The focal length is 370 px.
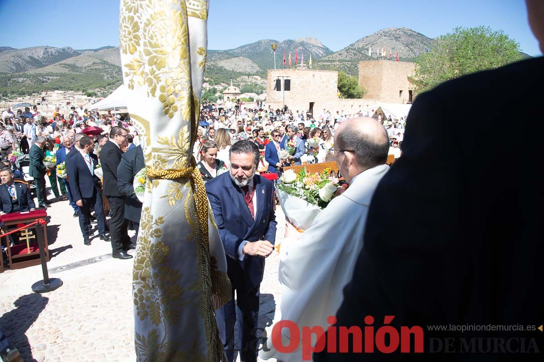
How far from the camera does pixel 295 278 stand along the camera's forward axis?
237 cm

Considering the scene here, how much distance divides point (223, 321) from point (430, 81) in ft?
176

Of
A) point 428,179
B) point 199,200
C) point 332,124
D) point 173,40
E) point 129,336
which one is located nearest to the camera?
point 428,179

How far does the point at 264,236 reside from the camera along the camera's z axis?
3645 millimetres

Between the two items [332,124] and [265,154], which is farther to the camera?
[332,124]

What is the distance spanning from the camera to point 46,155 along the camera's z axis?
11.1 m

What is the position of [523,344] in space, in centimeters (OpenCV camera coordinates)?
(48, 31, 70)

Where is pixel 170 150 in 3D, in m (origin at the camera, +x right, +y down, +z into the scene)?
(-0.48, -0.14, 1.72)

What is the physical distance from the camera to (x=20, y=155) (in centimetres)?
1120

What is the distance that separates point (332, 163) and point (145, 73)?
4.27 meters

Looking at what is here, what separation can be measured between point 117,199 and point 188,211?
17.5ft

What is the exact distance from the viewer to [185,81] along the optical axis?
1675mm

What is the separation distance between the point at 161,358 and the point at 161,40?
5.03ft

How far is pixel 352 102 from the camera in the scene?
55.3 metres

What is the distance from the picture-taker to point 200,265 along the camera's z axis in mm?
1919

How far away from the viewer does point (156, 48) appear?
1621 mm

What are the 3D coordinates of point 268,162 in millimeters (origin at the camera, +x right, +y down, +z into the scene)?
(-100, -475, 9445)

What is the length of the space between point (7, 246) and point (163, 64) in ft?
20.4

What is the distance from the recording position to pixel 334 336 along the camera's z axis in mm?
937

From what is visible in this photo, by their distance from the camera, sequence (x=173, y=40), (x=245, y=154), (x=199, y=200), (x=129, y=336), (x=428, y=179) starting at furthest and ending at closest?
(x=129, y=336) > (x=245, y=154) > (x=199, y=200) > (x=173, y=40) > (x=428, y=179)

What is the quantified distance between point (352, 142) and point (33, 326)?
15.2 feet

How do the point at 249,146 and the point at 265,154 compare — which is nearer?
the point at 249,146

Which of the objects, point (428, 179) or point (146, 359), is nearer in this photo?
point (428, 179)
